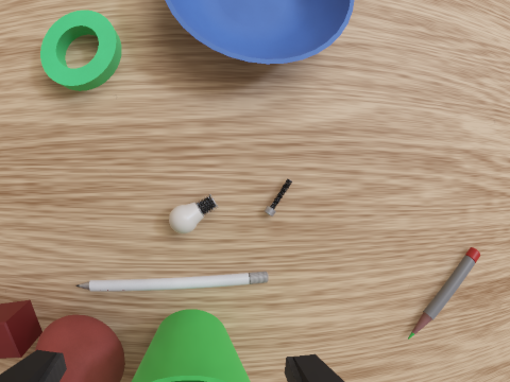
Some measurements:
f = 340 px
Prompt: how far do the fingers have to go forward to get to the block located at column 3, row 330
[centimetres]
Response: Around 10.1cm.

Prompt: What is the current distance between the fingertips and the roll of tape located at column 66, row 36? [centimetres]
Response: Around 22.3cm.

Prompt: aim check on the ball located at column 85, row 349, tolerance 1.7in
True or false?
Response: False.

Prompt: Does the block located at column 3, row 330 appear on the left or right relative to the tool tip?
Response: Left.

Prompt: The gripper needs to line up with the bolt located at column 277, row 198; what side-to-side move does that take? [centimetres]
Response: 6.2cm to the right.

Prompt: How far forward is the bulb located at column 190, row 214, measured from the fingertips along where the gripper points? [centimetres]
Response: Around 13.5cm.

